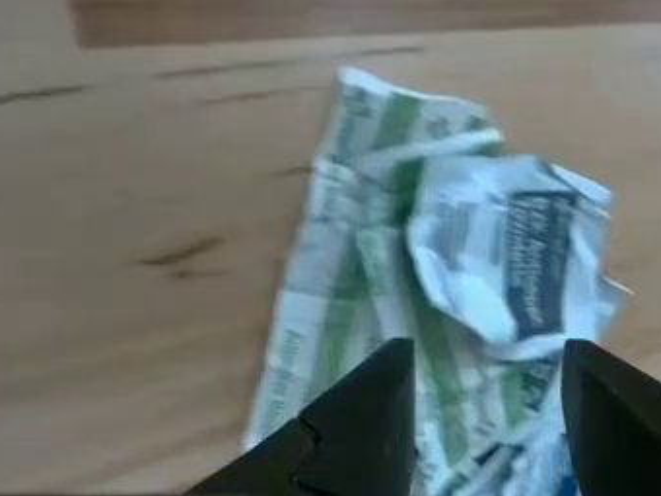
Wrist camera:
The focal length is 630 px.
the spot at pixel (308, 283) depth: 13.1 cm.
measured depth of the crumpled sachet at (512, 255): 14.3 cm.
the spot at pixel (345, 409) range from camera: 7.6 cm.
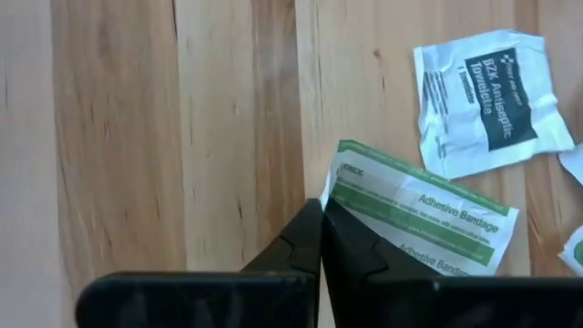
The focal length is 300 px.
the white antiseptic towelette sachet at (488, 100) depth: 10.6 cm.
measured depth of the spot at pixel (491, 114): 10.6 cm.
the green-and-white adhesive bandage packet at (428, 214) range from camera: 10.6 cm.
